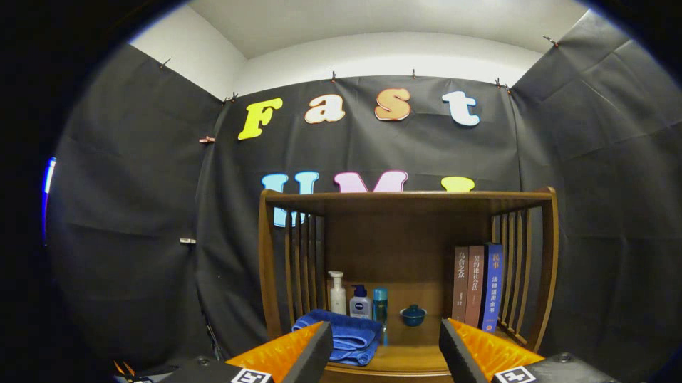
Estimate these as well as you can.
What's the z-distance of the small teal lidded pot at x=413, y=315 from the camera?
(A) 29.1 in
(B) 20.1 in
(C) 42.0 in
Answer: B
Depth to the folded blue towel at x=345, y=336, please.
(A) 9.3 in
(B) 24.8 in
(C) 15.2 in
(D) 40.7 in
Answer: C
Please compare the slim teal bottle at x=380, y=307 and the countertop at x=417, y=359 and say which is nearer to the camera.
(A) the slim teal bottle
(B) the countertop
Answer: B
How far back from the lens is the wooden cabinet at x=406, y=280?
(A) 3.6 in
(B) 13.3 in
(C) 6.9 in
(D) 25.7 in
Answer: D
Where along the depth axis is pixel x=395, y=277, counting from the camera?
(A) 26.1 in
(B) 16.9 in
Answer: A
How far does the folded blue towel at x=345, y=336 sit from the wooden cabinet at x=406, y=280?
(A) 4.0 in
(B) 6.0 in
(C) 8.9 in
(D) 13.2 in
Answer: D
Can you tell how far the white pump bottle at x=337, y=293 is from the camera?
(A) 22.7 in
(B) 11.2 in
Answer: A
Give an estimate of the distance between pixel x=395, y=277 and the small teal lidded pot at x=413, y=315.
(A) 11.6 in
(B) 36.3 in
(C) 6.6 in
(D) 20.5 in
Answer: C
